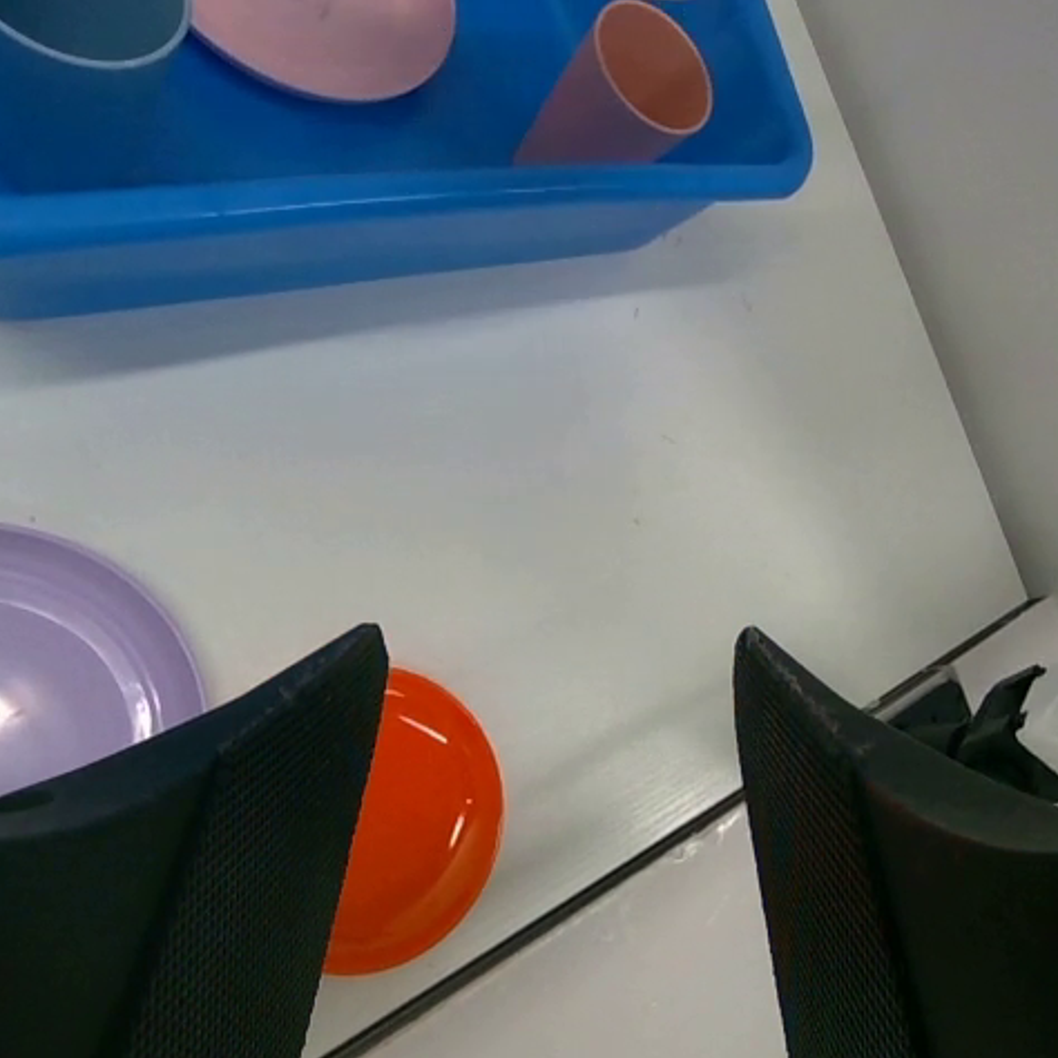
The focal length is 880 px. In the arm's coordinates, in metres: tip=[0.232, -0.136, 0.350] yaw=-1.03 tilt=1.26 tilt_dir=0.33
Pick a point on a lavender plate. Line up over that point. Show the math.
Lavender plate: pixel (25, 659)
Spot straight below the gripper: (202, 756)
Offset right in the picture ≈ -0.080 m
Offset up in the picture ≈ 0.038 m
Picture right, in the arm's axes = (cos(yaw), sin(yaw)) = (cos(-1.03), sin(-1.03)) = (0.515, -0.857)
Picture up, in the arm's axes = (-sin(yaw), cos(yaw)) = (0.857, 0.515)
Move = offset right × picture right + offset up × picture up = -0.080 × (0.515, -0.857) + 0.038 × (0.857, 0.515) = (-0.009, 0.088) m
Goal = tip + move = (0.232, -0.136) + (-0.009, 0.088) = (0.223, -0.048) m
Length of the move = √((-0.009)² + 0.088²) = 0.088 m
Already lined up (within 0.02 m)? 0.088 ≥ 0.02, so no
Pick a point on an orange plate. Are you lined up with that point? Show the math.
Orange plate: pixel (434, 809)
Spot straight below the gripper: (202, 756)
Offset right in the picture ≈ 0.119 m
Offset up in the picture ≈ -0.023 m
Picture right, in the arm's axes = (cos(yaw), sin(yaw)) = (cos(-1.03), sin(-1.03)) = (0.515, -0.857)
Picture up, in the arm's axes = (-sin(yaw), cos(yaw)) = (0.857, 0.515)
Move = offset right × picture right + offset up × picture up = 0.119 × (0.515, -0.857) + (-0.023) × (0.857, 0.515) = (0.042, -0.114) m
Goal = tip + move = (0.232, -0.136) + (0.042, -0.114) = (0.274, -0.250) m
Length of the move = √(0.042² + (-0.114)²) = 0.121 m
Lined up (within 0.02 m)? 0.121 ≥ 0.02, so no
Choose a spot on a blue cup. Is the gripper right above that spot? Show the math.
Blue cup: pixel (70, 68)
Spot straight below the gripper: (202, 756)
Offset right in the picture ≈ -0.105 m
Offset up in the picture ≈ 0.245 m
Picture right, in the arm's axes = (cos(yaw), sin(yaw)) = (cos(-1.03), sin(-1.03)) = (0.515, -0.857)
Picture up, in the arm's axes = (-sin(yaw), cos(yaw)) = (0.857, 0.515)
Move = offset right × picture right + offset up × picture up = -0.105 × (0.515, -0.857) + 0.245 × (0.857, 0.515) = (0.156, 0.216) m
Goal = tip + move = (0.232, -0.136) + (0.156, 0.216) = (0.388, 0.080) m
Length of the move = √(0.156² + 0.216²) = 0.266 m
Lined up (within 0.02 m)? 0.266 ≥ 0.02, so no
